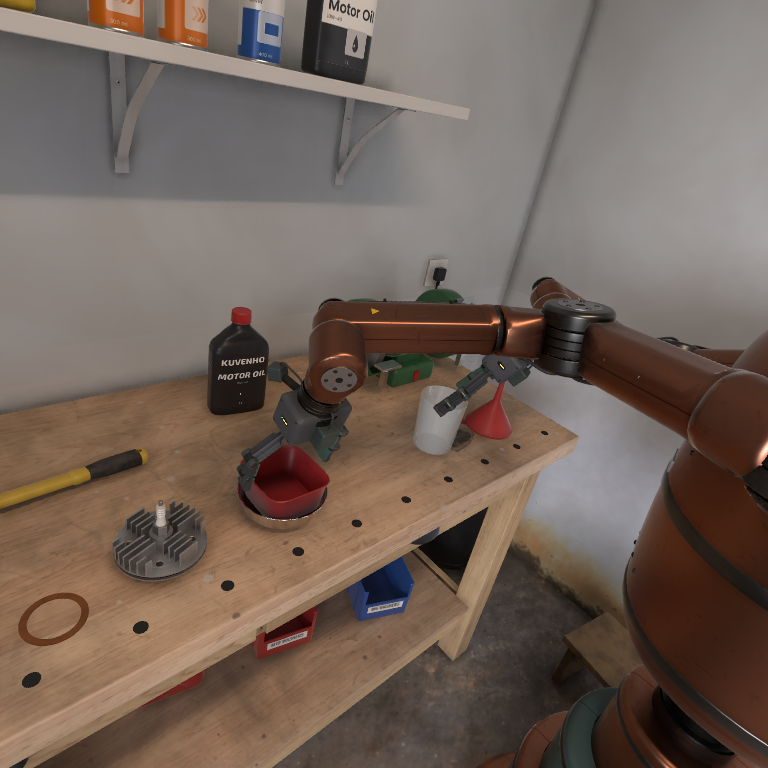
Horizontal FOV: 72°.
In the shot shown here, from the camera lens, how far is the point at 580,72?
5.250 ft

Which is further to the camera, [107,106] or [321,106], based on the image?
[321,106]

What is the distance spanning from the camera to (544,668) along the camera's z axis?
5.701 ft

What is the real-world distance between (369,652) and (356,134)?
1.293 m

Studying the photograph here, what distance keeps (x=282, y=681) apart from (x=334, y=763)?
0.989ft

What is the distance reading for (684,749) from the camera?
0.785 metres

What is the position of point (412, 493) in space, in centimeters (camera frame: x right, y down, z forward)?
(5.4, 20.8, 101.0)

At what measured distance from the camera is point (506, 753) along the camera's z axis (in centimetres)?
130.5

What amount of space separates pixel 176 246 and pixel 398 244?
62.3 cm

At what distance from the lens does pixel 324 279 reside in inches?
53.34

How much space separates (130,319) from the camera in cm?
106.9

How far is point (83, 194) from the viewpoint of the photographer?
2.987 feet

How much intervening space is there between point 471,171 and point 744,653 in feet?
4.337

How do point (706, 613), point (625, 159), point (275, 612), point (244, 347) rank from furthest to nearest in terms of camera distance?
1. point (625, 159)
2. point (244, 347)
3. point (275, 612)
4. point (706, 613)

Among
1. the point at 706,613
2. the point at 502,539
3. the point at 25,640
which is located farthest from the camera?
the point at 502,539

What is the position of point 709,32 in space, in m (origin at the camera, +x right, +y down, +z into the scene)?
(0.827, -0.893, 1.349)

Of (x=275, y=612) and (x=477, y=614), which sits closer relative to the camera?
(x=275, y=612)

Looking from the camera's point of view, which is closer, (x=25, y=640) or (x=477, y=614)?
(x=25, y=640)

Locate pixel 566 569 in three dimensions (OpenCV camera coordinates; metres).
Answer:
(0.686, 0.697, 1.996)

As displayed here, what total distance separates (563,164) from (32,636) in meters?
1.766

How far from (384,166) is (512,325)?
74.9 centimetres

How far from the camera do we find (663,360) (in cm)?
58.5

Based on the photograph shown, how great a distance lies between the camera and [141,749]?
111.4 cm
